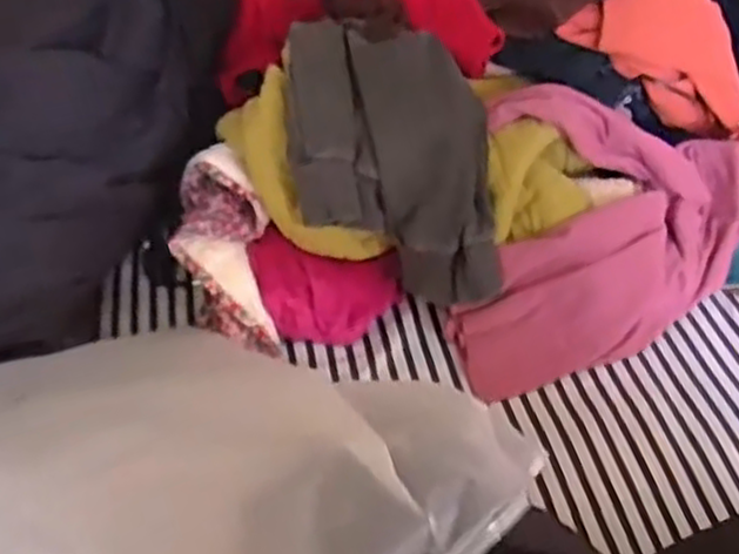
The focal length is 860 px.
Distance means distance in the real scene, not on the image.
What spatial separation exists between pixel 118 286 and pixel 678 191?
25.05 inches

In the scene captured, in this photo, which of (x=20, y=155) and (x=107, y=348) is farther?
(x=107, y=348)

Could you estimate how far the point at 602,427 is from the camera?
809mm

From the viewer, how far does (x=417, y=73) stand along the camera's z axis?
0.87 metres

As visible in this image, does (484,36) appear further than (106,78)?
Yes

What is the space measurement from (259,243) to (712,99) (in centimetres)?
63.4

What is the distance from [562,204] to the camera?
868mm

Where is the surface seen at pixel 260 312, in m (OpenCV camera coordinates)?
(-0.105, 0.035, 0.898)

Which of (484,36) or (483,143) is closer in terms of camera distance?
(483,143)

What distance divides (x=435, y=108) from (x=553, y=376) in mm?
293

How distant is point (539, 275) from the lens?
86.9 cm

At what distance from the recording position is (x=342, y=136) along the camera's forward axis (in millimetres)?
854

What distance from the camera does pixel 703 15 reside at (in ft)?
3.49

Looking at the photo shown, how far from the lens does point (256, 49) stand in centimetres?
103.4

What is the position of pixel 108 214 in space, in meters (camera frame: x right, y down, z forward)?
(-0.258, -0.065, 0.922)

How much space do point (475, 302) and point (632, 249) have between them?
174mm

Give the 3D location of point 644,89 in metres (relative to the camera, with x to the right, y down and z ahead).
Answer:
(0.339, -0.232, 1.020)

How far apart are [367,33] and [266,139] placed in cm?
17.1

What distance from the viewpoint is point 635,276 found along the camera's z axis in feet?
2.86

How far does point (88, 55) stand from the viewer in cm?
84.5

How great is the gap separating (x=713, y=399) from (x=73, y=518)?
575 millimetres
